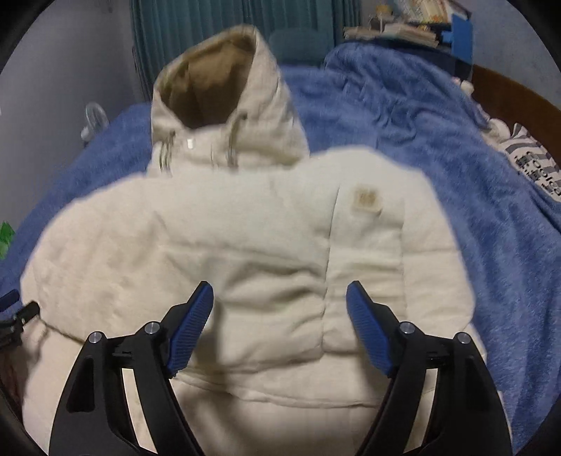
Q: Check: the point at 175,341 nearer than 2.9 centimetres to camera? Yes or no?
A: No
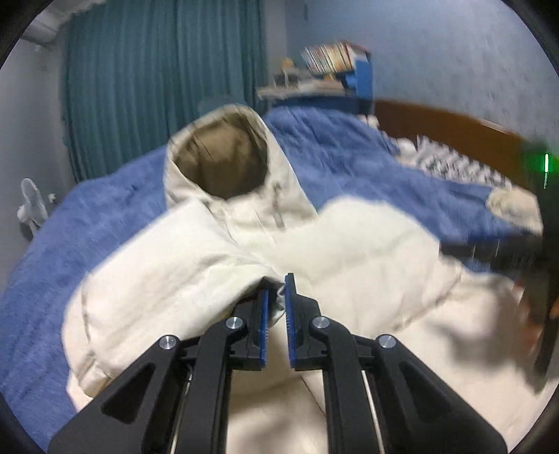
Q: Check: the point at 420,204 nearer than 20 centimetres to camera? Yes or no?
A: No
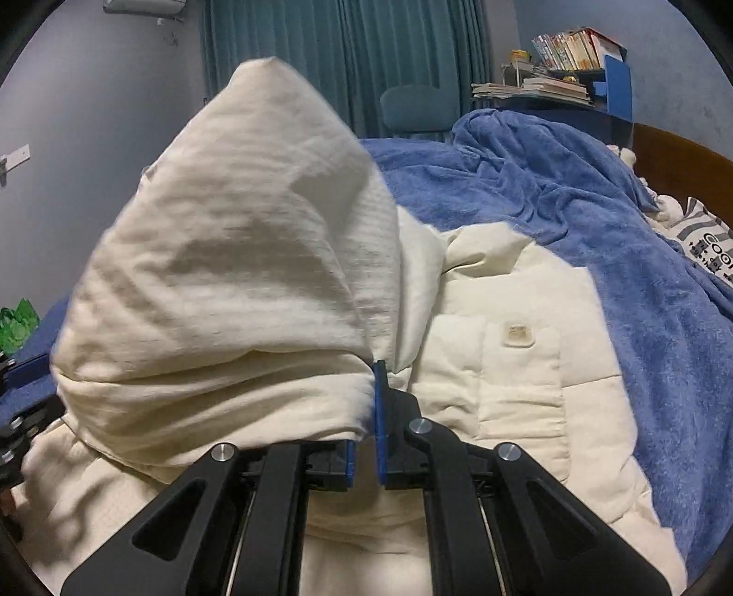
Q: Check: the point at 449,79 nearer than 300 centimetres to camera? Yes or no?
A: Yes
